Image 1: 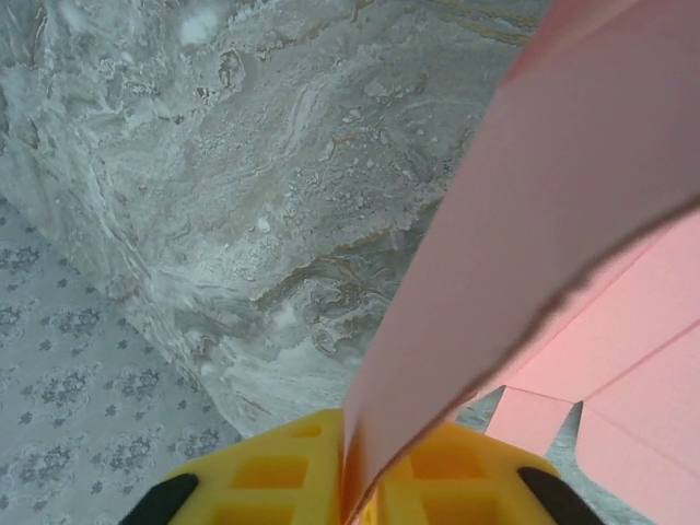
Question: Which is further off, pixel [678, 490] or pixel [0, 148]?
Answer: pixel [0, 148]

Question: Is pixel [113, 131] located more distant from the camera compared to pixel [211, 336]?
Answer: no

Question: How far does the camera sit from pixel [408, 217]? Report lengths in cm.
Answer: about 20.8 centimetres

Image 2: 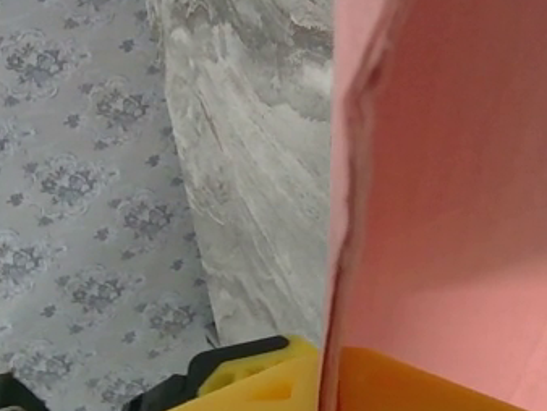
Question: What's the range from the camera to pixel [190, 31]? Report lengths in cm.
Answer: about 44.8 centimetres

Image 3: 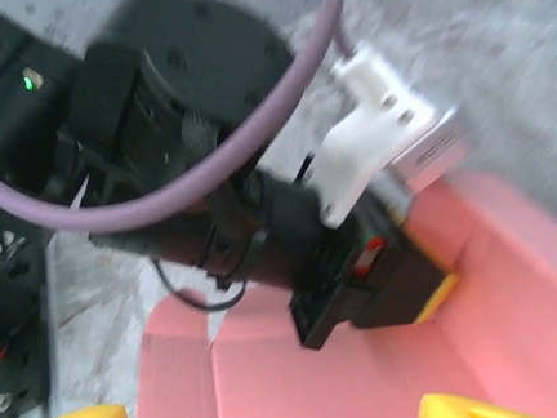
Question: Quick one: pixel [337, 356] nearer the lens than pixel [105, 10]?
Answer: yes

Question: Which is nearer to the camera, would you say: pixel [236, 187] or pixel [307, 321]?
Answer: pixel [236, 187]

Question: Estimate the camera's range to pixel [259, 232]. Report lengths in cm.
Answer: about 23.3 centimetres

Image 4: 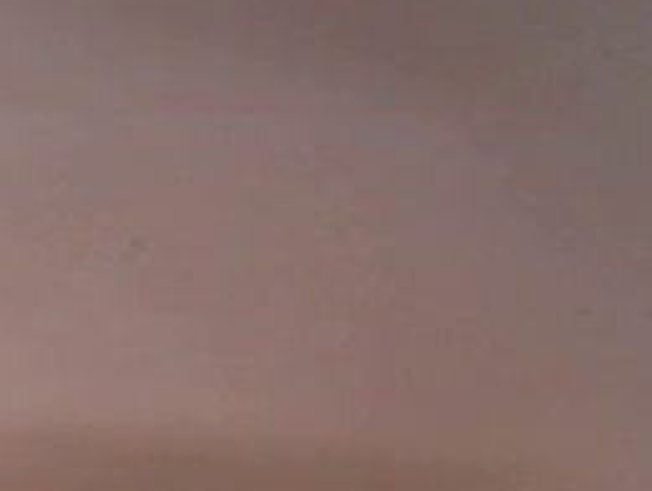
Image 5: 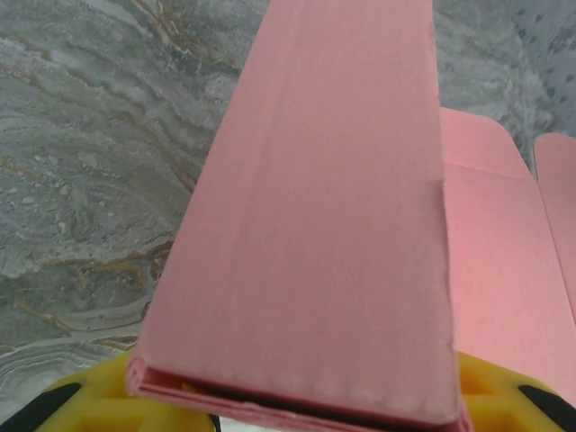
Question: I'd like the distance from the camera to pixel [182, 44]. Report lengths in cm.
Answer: about 23.9 centimetres

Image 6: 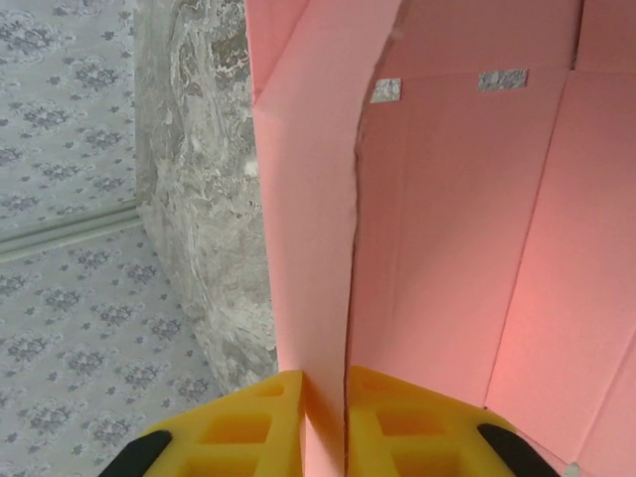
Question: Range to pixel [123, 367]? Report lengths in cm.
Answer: about 63.0 centimetres

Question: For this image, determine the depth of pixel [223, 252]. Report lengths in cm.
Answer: about 41.2 centimetres

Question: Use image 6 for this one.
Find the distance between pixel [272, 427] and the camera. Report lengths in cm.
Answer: about 6.5 centimetres

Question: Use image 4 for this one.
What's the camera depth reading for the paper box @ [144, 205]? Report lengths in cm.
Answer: about 5.7 centimetres

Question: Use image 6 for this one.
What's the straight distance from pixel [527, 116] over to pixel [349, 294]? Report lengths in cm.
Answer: about 10.2 centimetres

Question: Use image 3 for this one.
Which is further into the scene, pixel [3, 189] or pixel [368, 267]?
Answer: pixel [368, 267]

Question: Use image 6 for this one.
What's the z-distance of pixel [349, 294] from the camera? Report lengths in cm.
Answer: about 6.8 centimetres

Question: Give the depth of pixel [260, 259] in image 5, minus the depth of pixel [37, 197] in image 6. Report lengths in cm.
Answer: -55.5 centimetres

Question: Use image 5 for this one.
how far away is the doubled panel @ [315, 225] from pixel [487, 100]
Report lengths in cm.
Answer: about 45.9 centimetres

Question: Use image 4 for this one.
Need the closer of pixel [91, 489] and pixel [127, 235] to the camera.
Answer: pixel [127, 235]

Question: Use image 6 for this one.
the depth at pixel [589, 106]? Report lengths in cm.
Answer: about 12.4 centimetres

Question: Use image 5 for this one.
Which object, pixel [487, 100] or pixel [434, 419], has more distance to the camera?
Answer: pixel [487, 100]

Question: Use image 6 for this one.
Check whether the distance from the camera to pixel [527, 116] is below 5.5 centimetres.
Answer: no

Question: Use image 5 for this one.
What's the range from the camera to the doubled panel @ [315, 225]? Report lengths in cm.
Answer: about 6.2 centimetres

